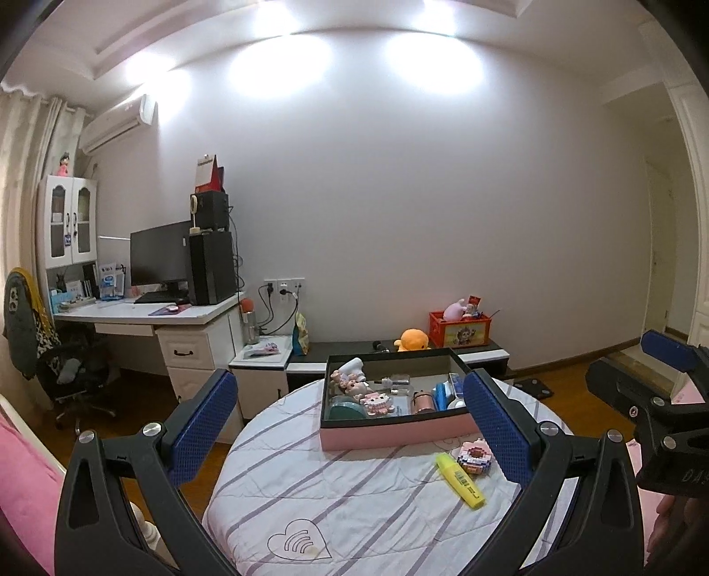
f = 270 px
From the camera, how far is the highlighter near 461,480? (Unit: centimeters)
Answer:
Approx. 26.4 centimeters.
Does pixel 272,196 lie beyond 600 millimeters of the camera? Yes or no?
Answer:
Yes.
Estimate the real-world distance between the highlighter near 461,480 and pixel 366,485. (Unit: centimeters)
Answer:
Approx. 12.3 centimeters.
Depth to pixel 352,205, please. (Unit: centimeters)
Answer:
Approx. 147.9 centimeters.
